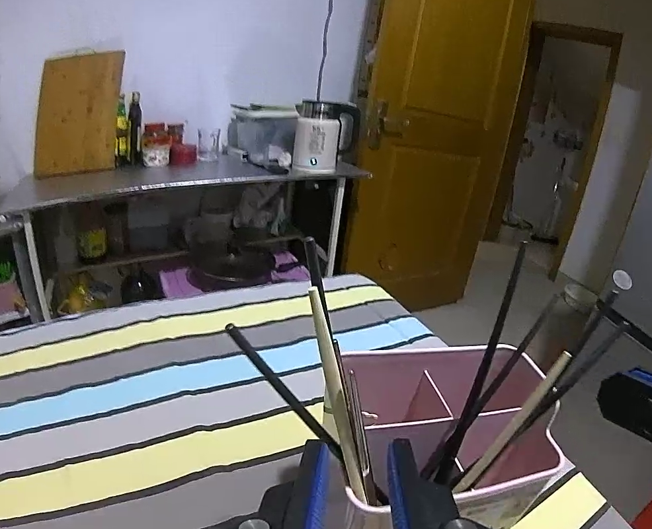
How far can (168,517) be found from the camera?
0.249 metres

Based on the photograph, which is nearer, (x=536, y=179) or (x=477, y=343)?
(x=477, y=343)

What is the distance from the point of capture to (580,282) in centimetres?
258.3

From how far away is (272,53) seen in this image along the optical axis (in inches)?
57.78

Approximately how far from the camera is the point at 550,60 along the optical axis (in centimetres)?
282.7

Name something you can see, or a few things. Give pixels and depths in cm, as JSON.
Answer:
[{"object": "door", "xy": [433, 96], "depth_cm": 148.4}]

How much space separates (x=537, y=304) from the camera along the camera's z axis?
2293 millimetres

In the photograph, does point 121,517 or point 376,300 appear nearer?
point 121,517

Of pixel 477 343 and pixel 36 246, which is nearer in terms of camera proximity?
pixel 36 246

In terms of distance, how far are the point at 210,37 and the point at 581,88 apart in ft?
9.900

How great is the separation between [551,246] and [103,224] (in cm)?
363.2

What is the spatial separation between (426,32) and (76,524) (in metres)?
1.653

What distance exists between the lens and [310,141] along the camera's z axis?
1247 mm

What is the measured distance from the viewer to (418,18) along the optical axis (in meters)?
1.300

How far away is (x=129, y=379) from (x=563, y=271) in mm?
3072

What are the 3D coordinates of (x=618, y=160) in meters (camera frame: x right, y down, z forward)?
(1.927, -0.820, 2.183)

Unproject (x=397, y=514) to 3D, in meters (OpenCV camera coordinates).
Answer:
(0.016, 0.056, 0.078)

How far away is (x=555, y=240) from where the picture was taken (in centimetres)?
349.7
